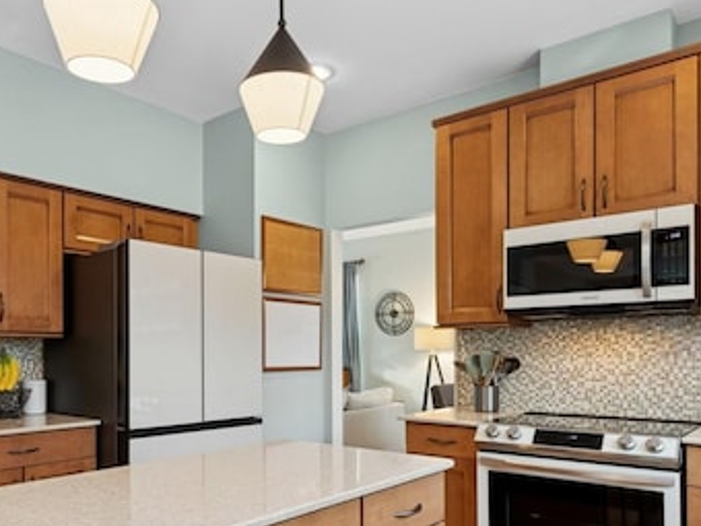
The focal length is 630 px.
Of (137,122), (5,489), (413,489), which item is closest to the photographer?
(5,489)

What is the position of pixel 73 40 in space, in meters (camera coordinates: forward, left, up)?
(1.30, 0.58, 0.46)

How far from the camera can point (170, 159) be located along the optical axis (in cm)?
399

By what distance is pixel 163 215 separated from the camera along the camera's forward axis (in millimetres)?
3914

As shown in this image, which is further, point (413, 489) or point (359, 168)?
point (359, 168)

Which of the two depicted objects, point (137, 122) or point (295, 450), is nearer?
point (295, 450)

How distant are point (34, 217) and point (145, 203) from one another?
0.76 metres

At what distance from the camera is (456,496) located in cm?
306

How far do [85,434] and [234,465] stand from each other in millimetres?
1497

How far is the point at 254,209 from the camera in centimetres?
393

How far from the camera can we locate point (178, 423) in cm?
308

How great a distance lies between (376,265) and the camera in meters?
8.13

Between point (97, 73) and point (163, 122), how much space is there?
2655 millimetres

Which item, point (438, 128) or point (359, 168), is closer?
point (438, 128)

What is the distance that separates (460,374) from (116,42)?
115 inches

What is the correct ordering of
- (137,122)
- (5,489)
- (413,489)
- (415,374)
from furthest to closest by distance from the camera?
(415,374), (137,122), (413,489), (5,489)

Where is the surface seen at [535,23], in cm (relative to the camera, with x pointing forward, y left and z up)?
(327, -83, 109)

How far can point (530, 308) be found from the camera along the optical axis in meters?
3.15

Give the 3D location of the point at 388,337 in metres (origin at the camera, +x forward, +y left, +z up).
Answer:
(7.88, -0.43, -0.94)

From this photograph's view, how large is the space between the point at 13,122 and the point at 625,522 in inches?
133

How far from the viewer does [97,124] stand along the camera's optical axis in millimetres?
3578

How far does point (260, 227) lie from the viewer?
13.0 ft

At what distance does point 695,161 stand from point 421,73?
1.45 metres
